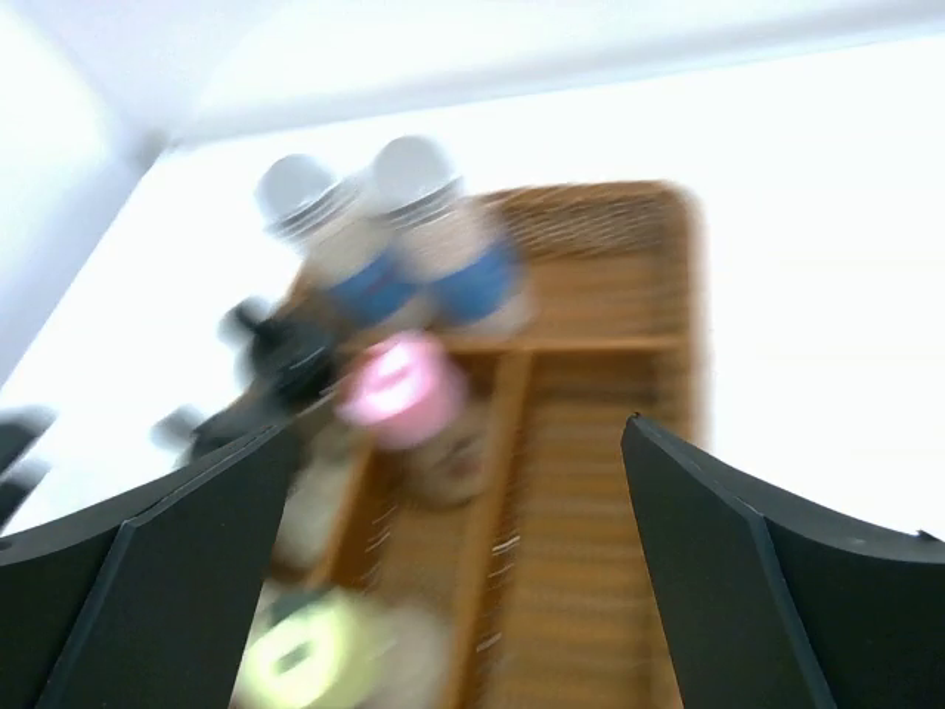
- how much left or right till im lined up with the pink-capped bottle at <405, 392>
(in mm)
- 28 mm left
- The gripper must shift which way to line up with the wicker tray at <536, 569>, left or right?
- right
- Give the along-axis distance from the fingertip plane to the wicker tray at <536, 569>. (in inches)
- 1.5 in
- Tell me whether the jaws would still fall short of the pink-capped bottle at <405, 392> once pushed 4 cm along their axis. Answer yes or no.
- yes
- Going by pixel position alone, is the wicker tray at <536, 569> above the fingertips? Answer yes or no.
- no
